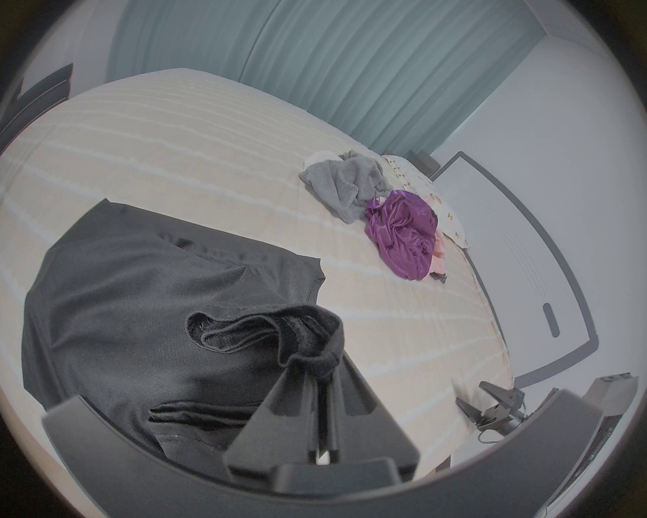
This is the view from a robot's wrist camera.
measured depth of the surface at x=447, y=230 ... 75.7 cm
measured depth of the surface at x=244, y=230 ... 20.5 cm
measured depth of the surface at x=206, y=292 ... 13.2 cm
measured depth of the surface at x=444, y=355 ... 27.9 cm
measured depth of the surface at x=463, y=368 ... 29.0 cm
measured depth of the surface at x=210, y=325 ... 12.3 cm
